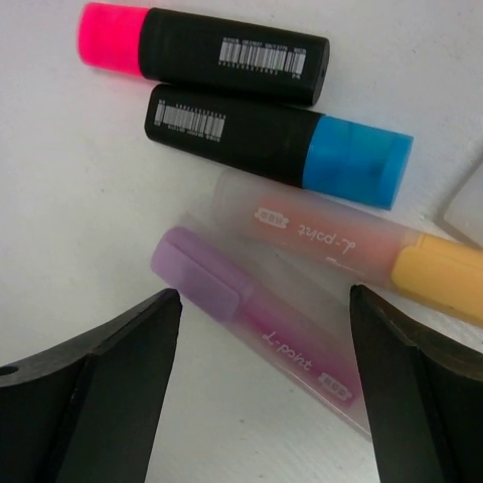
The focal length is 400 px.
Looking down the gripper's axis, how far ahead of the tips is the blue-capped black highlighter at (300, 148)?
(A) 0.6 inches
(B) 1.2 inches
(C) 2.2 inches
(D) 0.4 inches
B

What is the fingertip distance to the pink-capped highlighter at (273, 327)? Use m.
0.013 metres

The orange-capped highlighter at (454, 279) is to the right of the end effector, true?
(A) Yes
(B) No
A

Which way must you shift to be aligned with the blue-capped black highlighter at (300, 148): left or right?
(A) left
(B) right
B

